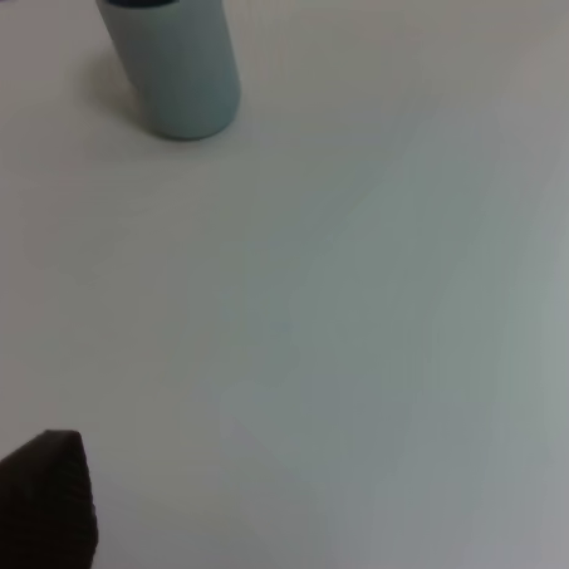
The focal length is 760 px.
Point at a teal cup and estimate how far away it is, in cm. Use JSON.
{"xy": [172, 65], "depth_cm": 42.9}
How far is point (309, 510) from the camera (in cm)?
34.5
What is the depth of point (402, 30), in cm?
56.8
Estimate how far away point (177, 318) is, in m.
0.407
